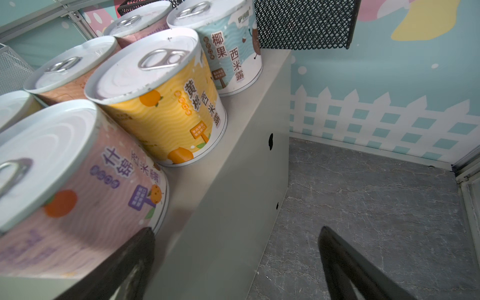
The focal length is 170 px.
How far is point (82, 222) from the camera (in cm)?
6.5
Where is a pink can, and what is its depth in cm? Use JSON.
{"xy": [78, 187], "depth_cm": 6.2}
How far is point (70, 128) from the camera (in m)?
0.08
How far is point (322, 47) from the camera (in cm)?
20.2
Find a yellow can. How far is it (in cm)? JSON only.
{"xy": [166, 109], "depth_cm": 9.5}
